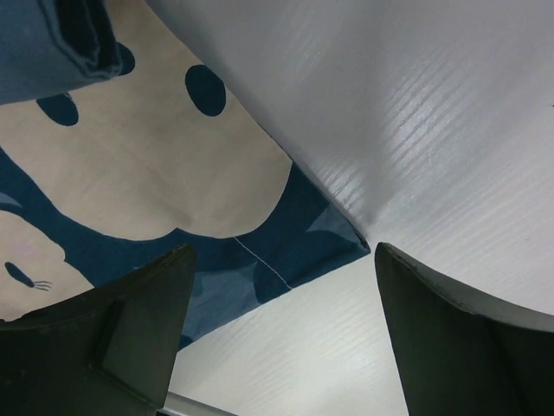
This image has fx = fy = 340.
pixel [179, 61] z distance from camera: 11.9 cm
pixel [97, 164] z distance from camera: 14.6 cm
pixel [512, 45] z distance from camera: 10.9 cm
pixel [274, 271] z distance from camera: 17.6 cm
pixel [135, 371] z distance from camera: 9.2 cm
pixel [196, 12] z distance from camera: 10.9 cm
